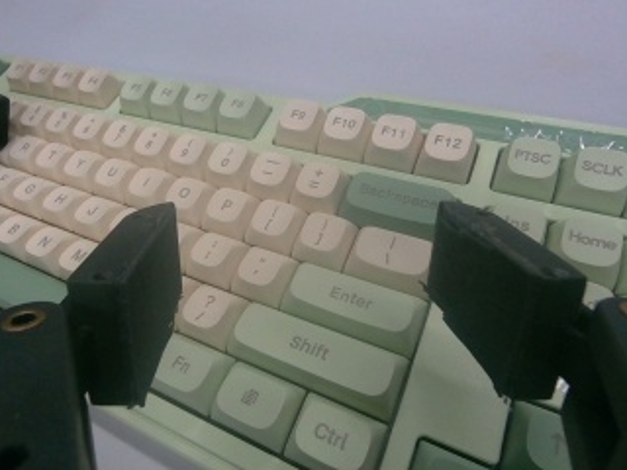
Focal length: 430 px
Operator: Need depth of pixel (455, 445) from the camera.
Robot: 108 millimeters
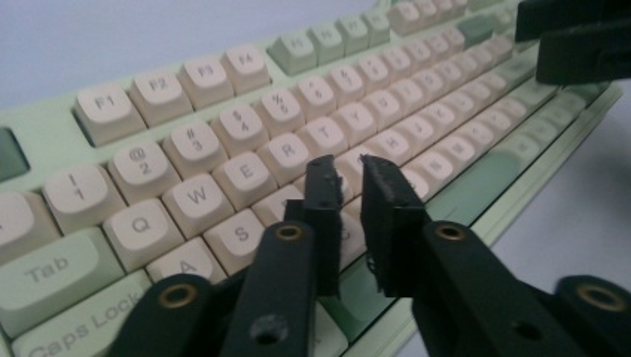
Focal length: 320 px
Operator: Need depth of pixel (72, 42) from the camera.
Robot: 173 millimeters
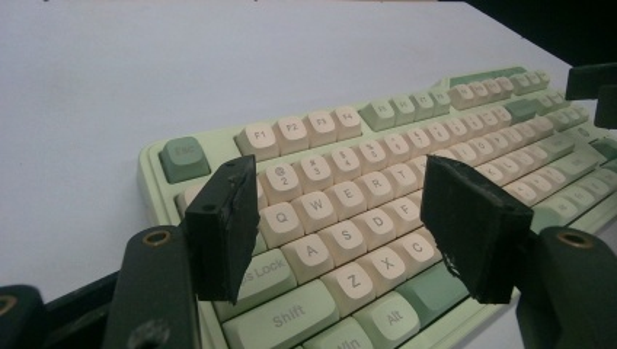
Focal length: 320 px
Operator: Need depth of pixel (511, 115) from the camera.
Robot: 241 millimeters
